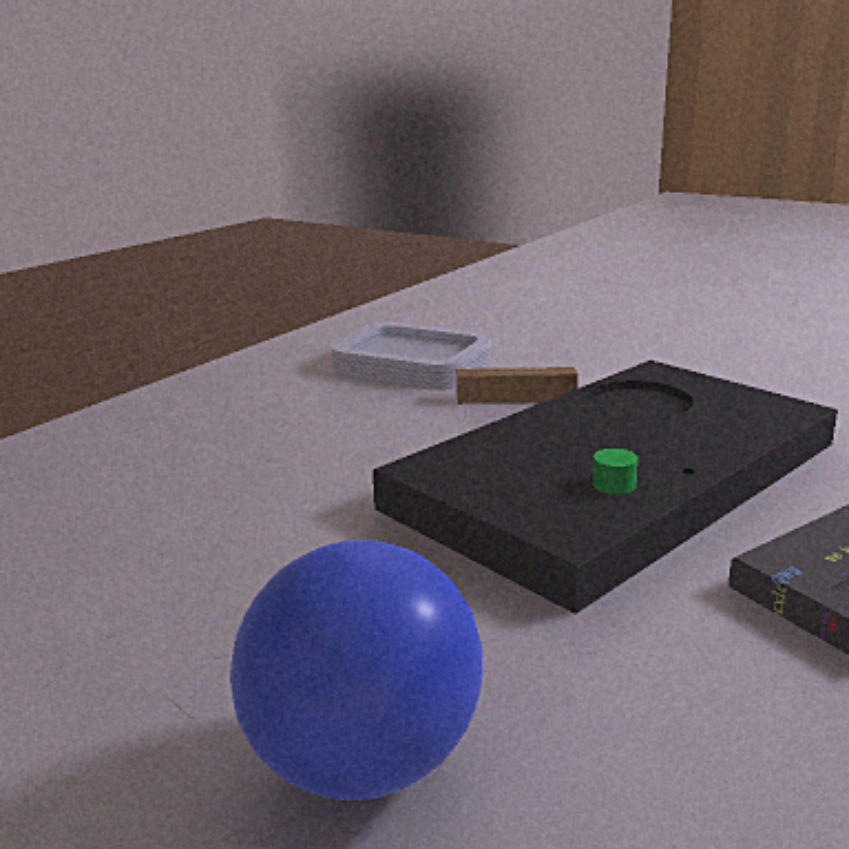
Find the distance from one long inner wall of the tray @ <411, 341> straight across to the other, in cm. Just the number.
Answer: 5.5
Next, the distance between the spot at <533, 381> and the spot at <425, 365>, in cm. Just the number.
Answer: 6.8
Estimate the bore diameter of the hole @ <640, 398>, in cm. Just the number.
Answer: 5.5
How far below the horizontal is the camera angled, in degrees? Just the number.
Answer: 23
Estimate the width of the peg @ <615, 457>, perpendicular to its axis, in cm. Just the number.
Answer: 1.8
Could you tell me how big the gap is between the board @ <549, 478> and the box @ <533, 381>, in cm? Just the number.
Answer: 1.8
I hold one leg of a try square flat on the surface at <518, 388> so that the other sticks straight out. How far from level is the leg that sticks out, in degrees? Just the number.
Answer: 1
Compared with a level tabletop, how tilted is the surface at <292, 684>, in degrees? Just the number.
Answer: 63
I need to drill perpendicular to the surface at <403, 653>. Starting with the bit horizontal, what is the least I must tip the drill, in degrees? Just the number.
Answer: 39
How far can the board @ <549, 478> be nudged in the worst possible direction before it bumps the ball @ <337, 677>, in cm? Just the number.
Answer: 6.5
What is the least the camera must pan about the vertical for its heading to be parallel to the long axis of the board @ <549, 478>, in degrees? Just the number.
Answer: 49
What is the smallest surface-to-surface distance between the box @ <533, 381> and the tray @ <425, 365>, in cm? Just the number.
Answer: 1.4
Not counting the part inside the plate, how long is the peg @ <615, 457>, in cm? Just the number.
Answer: 1.3
